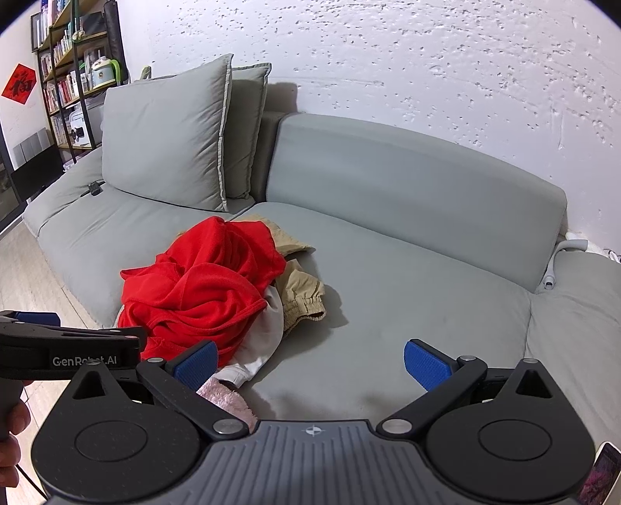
(1) Looking at this photo, is the spot at pixel (425, 375) or the spot at pixel (332, 62) farther from where the picture was taken?
Solution: spot at pixel (332, 62)
(2) Distance of the spot at pixel (413, 248) from the lens in millimetres? Digits only.
Solution: 687
(3) Looking at this photo, what's the depth of the spot at pixel (217, 72) in millimetres? Digits only.
Solution: 626
(4) is the spot at pixel (538, 258) closer than 900 millimetres to the camera
Answer yes or no.
Solution: yes
(5) Let me check the distance from the spot at pixel (469, 477) to the spot at pixel (217, 72). Measure in millimetres. Digits only.
Solution: 890
(6) Determine whether the spot at pixel (418, 150) is positioned farther from the camera than the spot at pixel (469, 477). Answer yes or no.
Solution: yes
